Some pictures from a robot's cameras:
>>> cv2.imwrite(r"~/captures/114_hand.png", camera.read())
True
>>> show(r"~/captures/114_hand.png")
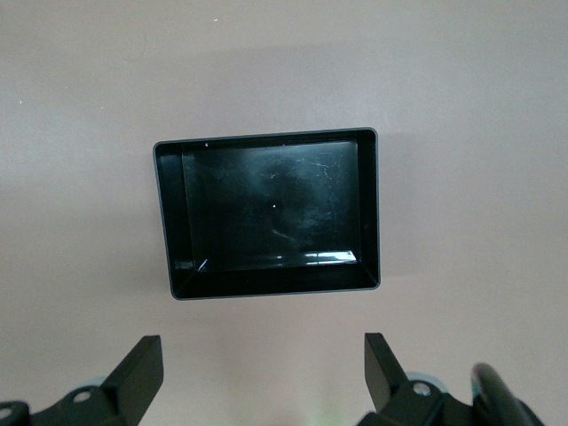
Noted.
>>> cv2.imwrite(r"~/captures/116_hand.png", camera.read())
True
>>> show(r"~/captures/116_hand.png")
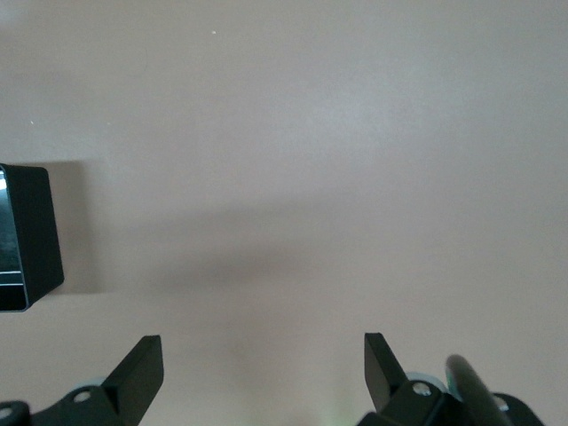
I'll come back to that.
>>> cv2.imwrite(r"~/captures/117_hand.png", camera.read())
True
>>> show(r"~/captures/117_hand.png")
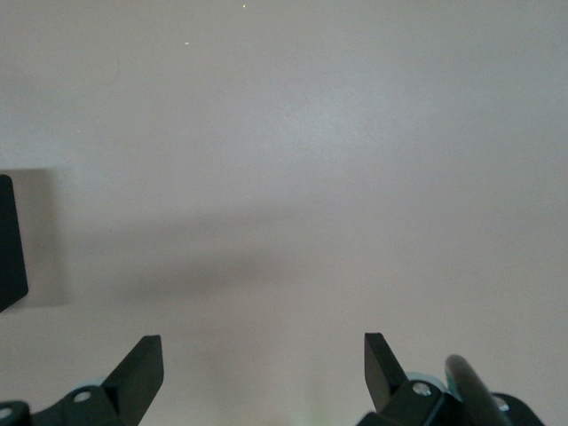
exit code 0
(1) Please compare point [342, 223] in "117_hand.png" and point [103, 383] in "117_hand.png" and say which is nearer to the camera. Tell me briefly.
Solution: Point [103, 383] in "117_hand.png" is closer to the camera.
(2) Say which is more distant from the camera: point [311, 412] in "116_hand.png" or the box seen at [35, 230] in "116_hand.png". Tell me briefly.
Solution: Point [311, 412] in "116_hand.png", I'd say.
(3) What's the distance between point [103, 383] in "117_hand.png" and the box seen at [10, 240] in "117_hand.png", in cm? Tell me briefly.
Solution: Approximately 61.9 centimetres.
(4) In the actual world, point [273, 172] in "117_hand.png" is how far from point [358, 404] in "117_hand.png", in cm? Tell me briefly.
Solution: ~48.4 centimetres
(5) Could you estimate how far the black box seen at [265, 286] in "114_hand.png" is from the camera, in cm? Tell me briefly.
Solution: Estimated at 53.4 centimetres.
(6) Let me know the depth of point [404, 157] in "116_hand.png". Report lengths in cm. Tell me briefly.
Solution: I'd say 58.4 centimetres.
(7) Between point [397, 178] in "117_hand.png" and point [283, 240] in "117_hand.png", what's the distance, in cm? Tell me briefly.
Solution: Estimated: 23.2 centimetres.
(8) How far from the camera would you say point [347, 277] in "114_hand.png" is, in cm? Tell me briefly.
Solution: Its depth is about 54.4 centimetres.
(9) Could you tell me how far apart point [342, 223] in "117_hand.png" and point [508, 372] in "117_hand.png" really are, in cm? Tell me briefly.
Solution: Straight line: 45.5 centimetres.
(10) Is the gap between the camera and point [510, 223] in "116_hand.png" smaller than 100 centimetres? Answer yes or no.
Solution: Yes
